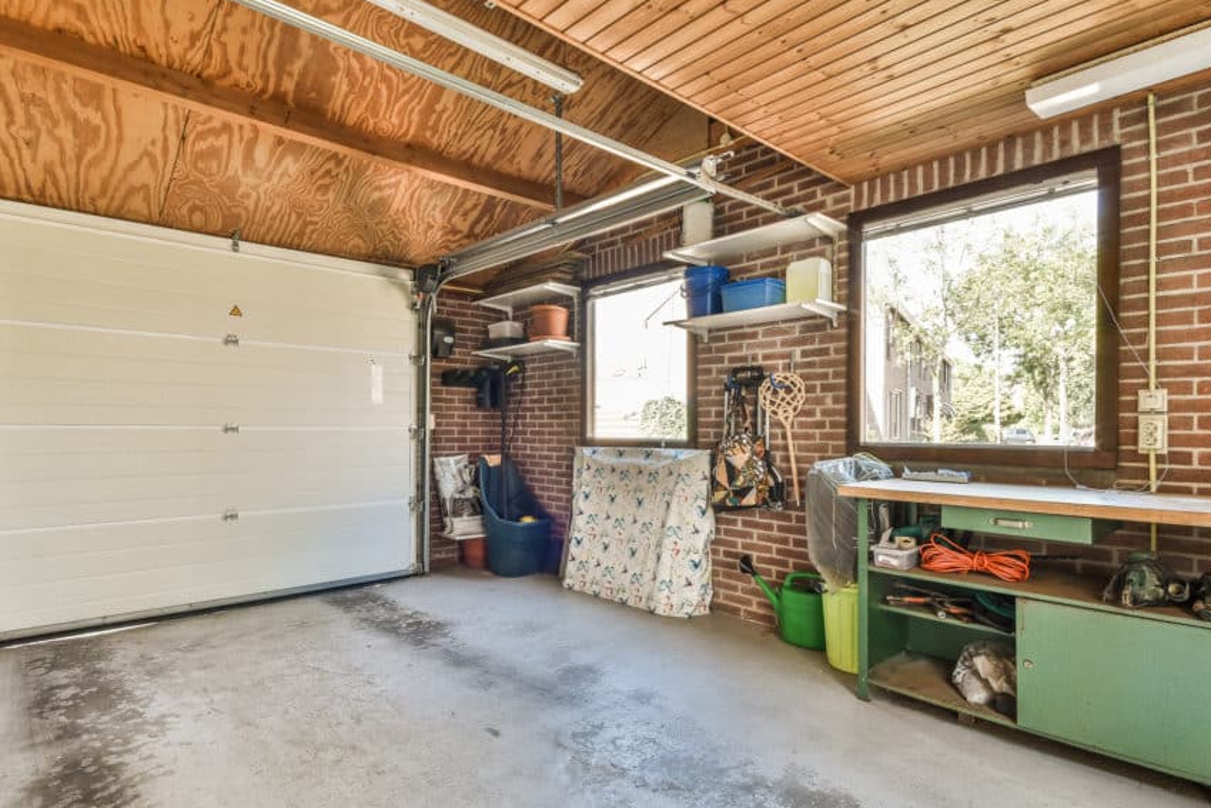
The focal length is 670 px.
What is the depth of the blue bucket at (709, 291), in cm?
450.4
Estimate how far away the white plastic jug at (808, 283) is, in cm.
394.9
